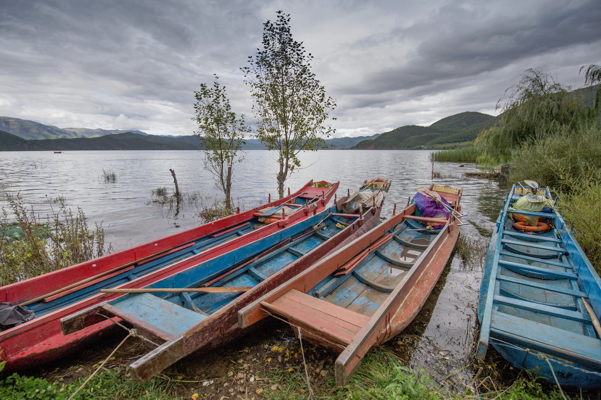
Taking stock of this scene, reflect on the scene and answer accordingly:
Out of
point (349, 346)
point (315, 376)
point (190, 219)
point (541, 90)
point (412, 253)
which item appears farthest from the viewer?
point (541, 90)

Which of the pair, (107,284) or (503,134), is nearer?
(107,284)

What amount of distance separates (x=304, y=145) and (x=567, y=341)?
33.9ft

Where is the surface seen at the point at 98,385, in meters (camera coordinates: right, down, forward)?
(-2.23, 2.05, 2.85)

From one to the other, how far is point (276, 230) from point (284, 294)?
11.5 feet

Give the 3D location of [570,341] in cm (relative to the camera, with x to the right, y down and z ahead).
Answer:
(292, 153, 280)

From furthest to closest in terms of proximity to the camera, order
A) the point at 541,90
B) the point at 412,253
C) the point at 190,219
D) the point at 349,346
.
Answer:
the point at 541,90, the point at 190,219, the point at 412,253, the point at 349,346

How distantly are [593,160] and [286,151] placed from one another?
484 inches

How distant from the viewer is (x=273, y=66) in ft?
36.8

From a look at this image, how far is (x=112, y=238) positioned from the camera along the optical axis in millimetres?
9562

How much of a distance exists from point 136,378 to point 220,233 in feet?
16.7

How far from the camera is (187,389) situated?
116 inches

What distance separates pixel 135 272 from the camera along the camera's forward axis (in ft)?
16.7

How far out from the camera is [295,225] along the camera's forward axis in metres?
7.04

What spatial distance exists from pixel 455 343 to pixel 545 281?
247 centimetres

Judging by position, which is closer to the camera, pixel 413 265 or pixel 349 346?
pixel 349 346

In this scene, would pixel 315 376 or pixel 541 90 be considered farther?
pixel 541 90

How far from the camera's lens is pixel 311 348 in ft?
11.7

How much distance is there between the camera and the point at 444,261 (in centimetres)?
568

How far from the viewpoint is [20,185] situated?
20.8 metres

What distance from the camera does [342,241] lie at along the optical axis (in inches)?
269

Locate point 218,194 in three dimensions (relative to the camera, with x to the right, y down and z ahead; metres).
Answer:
(-6.21, -0.40, 19.48)

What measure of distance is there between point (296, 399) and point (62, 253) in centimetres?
662
